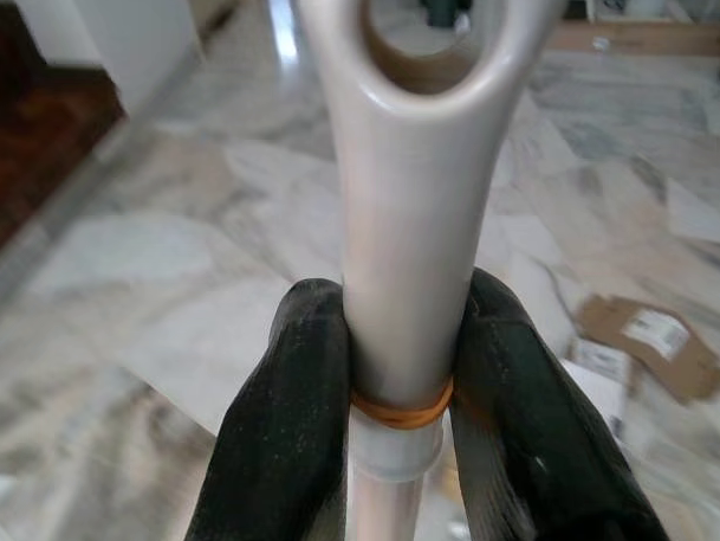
**Question:** Checking: how far is the surface at (75, 462) from my camera right now?
(a) 85 cm
(b) 171 cm
**Answer:** a

**Question:** Quick one: the surface at (394, 436) nearer the lens than the surface at (693, 395)?
(a) No
(b) Yes
**Answer:** b

**Question:** I want to know how far the surface at (682, 502) is from the camera.
(a) 8 cm
(b) 78 cm
(c) 37 cm
(d) 18 cm
**Answer:** b

**Question:** Tell me the distance from the camera to the surface at (617, 313).
(a) 197 cm
(b) 100 cm
(c) 390 cm
**Answer:** b

**Question:** Which one's further back, the surface at (211, 474) or the surface at (699, 317)?
(a) the surface at (211, 474)
(b) the surface at (699, 317)
**Answer:** b

